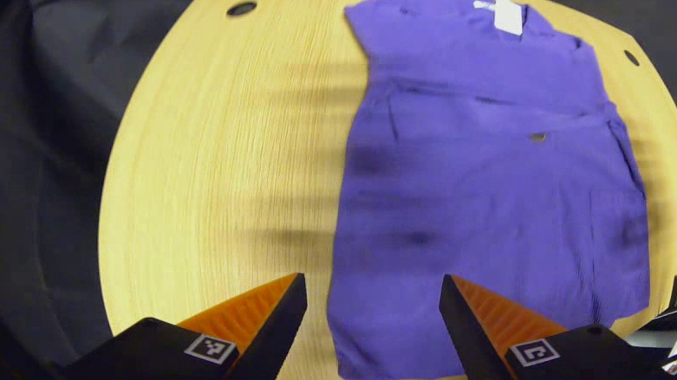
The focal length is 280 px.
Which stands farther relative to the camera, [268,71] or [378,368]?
[268,71]

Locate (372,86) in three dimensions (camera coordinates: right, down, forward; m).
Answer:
(0.037, -0.137, 0.299)

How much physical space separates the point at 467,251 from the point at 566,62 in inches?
15.55

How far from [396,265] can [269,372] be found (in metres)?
0.180

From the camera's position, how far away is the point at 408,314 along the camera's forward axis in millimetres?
232

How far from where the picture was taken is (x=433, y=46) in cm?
31.1

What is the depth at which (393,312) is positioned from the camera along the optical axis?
234 millimetres

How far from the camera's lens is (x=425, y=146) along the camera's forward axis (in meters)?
0.276

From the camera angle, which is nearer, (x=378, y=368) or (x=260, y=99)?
(x=378, y=368)

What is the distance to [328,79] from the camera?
12.29 inches

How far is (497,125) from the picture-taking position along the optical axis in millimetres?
271

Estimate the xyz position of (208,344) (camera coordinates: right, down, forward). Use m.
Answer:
(-0.045, 0.059, 0.072)

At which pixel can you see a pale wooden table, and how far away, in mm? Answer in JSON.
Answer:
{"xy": [216, 158], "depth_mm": 294}

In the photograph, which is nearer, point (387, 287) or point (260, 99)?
point (387, 287)

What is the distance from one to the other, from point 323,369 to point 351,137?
0.919ft

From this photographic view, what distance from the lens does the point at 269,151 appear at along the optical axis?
0.956 feet

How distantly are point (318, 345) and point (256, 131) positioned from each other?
0.880 feet

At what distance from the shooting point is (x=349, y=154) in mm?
282
